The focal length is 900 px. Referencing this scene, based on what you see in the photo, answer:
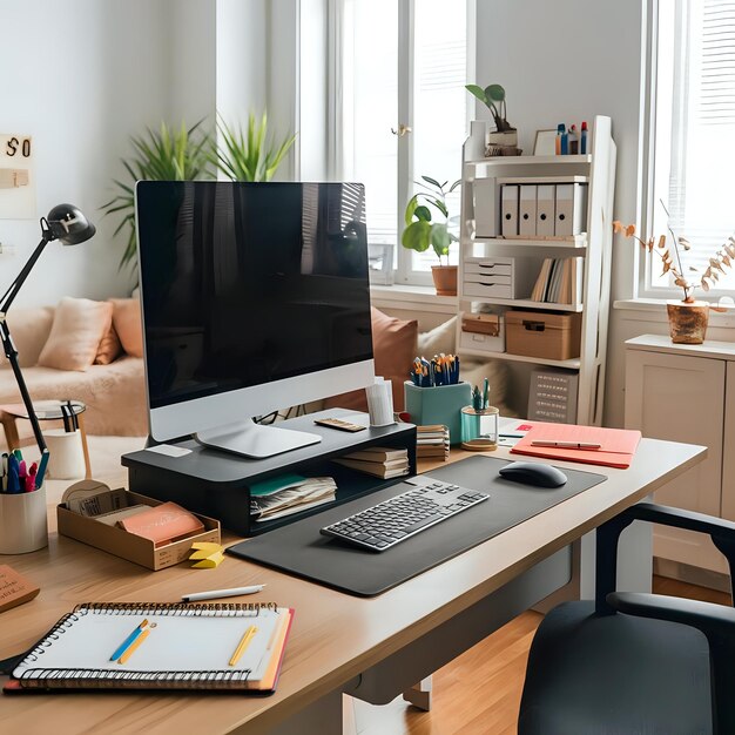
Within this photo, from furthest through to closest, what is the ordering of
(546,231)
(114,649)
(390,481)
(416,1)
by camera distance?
(416,1) > (546,231) > (390,481) > (114,649)

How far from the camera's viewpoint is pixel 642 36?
11.3ft

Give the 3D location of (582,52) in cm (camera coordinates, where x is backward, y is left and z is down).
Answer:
(-361, -86, -126)

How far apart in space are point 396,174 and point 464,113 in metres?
0.52

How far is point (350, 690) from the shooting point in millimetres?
1521

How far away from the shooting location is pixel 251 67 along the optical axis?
16.3 ft

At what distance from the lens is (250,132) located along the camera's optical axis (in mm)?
4629

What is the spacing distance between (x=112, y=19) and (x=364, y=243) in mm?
3775

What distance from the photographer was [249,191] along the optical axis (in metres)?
1.64

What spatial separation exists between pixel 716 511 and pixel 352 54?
10.1ft

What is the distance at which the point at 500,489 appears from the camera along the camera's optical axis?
1.77 metres

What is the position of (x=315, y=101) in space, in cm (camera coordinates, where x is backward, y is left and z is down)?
(-491, 28, -145)

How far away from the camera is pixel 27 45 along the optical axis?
15.3 feet

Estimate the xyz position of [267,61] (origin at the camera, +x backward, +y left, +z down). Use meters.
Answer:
(-5.02, 0.56, -1.70)

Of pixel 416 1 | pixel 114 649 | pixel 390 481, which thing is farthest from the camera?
pixel 416 1

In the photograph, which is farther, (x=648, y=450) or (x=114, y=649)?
(x=648, y=450)

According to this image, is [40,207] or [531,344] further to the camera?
[40,207]

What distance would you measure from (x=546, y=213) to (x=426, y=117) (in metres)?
1.25

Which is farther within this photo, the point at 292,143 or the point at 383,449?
the point at 292,143

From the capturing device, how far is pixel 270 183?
1680 millimetres

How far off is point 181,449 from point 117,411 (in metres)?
2.74

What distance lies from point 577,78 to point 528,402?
1323 millimetres

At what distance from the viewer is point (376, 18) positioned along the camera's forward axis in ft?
15.3
